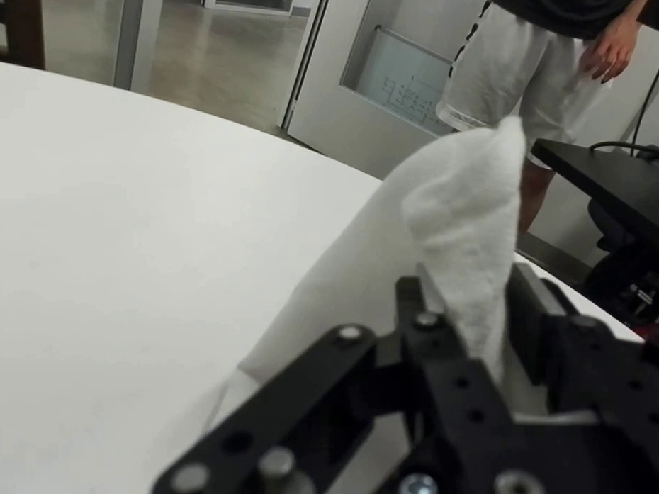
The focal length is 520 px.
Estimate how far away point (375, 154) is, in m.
2.373
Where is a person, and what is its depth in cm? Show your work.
Location: (518, 62)
Opposite edges: (467, 37), (589, 111)
Size in the image = sqrt((589 - 467)**2 + (111 - 37)**2) = 143 px
True size ~ 39.2 cm
Depth = focal length * true size / size in the image = 520 * 39.2 / 143 = 142.5 cm
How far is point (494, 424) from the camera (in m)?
0.086
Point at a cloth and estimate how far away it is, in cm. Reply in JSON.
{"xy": [465, 217], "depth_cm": 15.8}
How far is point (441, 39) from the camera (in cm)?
209.3
